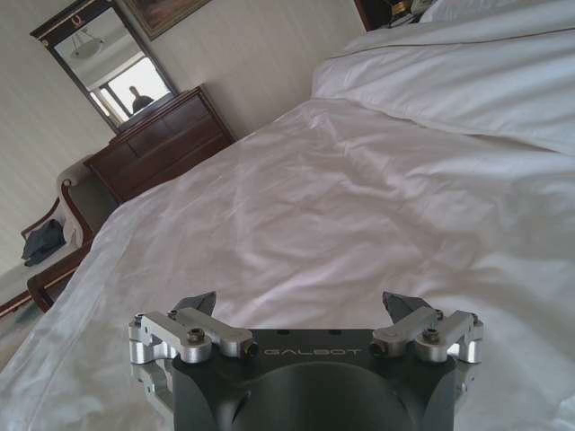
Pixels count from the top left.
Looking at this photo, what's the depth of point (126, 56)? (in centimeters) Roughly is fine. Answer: 298 centimeters
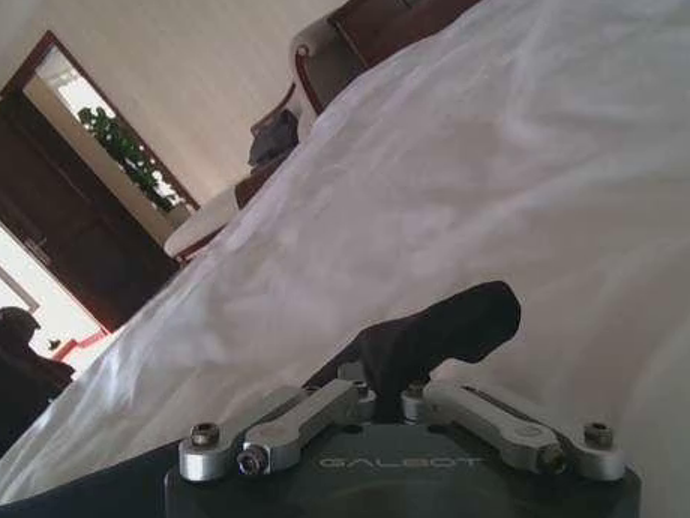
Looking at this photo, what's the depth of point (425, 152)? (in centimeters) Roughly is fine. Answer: 59 centimeters
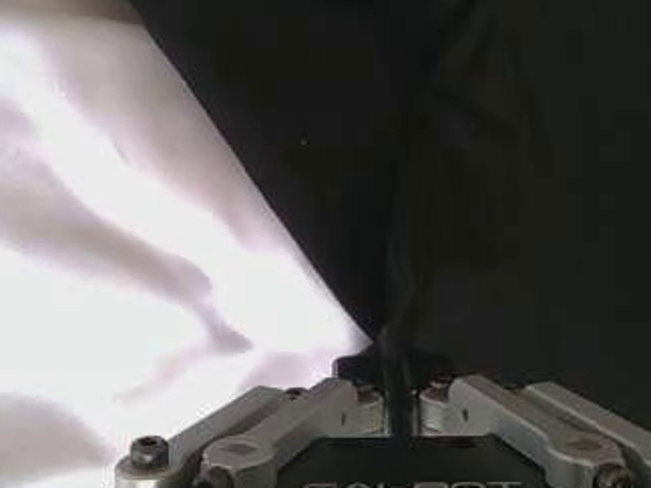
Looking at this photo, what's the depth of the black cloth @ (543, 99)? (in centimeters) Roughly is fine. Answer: 31 centimeters
